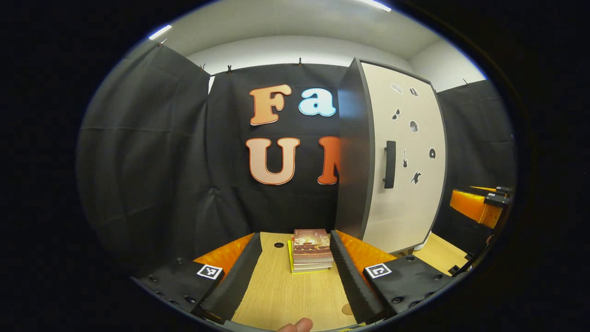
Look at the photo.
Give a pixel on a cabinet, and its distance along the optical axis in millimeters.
[396, 157], 365 mm
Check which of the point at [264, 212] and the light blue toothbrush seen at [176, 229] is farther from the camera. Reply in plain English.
This image doesn't seem to have a light blue toothbrush in it.
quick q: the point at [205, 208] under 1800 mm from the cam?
yes
